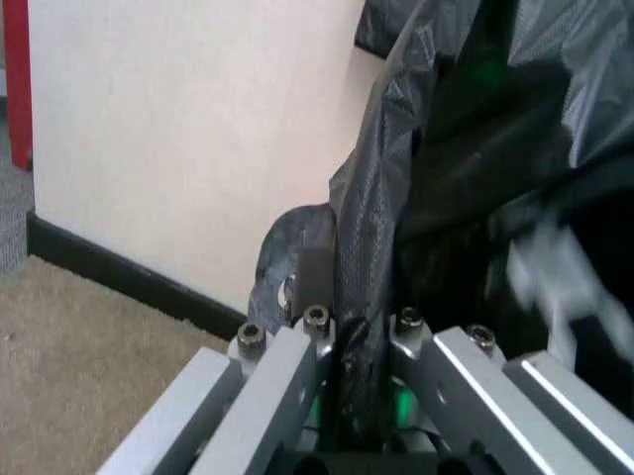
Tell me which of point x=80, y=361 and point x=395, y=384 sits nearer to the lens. point x=395, y=384
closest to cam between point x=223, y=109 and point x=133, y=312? point x=223, y=109
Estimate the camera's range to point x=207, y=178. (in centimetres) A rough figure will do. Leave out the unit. 46
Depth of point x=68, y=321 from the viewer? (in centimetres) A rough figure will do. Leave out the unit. 47
